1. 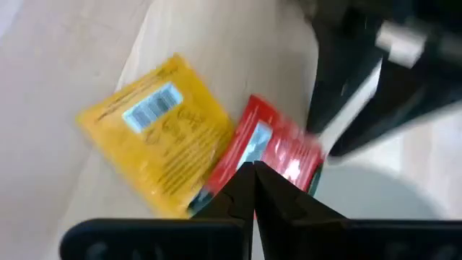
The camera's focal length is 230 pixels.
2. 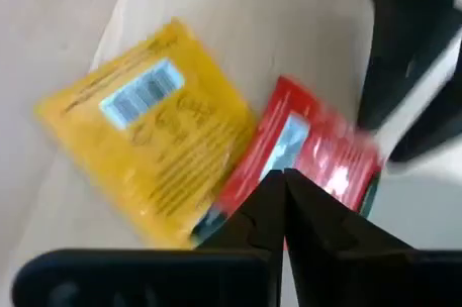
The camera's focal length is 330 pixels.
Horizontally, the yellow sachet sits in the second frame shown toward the left.
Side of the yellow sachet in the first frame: left.
